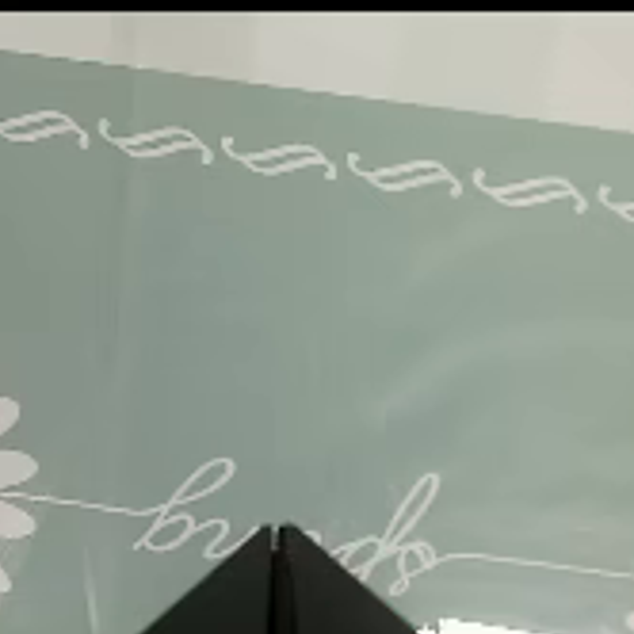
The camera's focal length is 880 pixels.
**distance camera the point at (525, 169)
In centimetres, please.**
26.4 cm

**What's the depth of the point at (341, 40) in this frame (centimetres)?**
25.4 cm

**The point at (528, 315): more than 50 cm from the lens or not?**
no

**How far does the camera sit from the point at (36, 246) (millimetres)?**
269 mm

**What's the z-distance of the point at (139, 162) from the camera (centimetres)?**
26.3 cm

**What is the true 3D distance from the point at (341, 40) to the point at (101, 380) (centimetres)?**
12.7 cm

